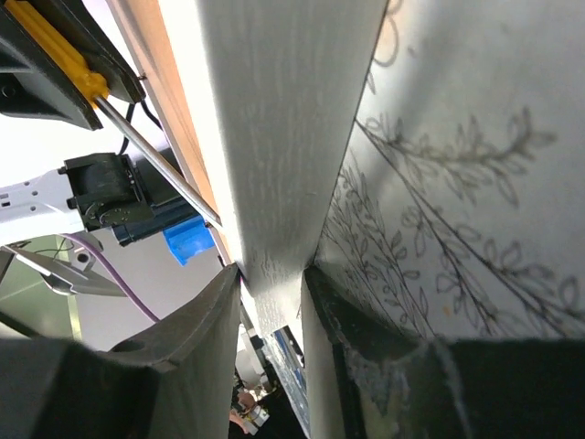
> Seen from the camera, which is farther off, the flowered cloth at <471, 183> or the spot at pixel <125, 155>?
the spot at pixel <125, 155>
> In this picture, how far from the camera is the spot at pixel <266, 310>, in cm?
16.5 centimetres
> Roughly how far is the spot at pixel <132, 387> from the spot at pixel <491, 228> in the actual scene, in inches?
1.9 inches
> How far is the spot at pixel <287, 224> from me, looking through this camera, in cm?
10.7 centimetres
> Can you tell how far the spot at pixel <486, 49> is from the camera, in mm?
41 millimetres
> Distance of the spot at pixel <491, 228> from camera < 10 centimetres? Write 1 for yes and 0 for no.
1
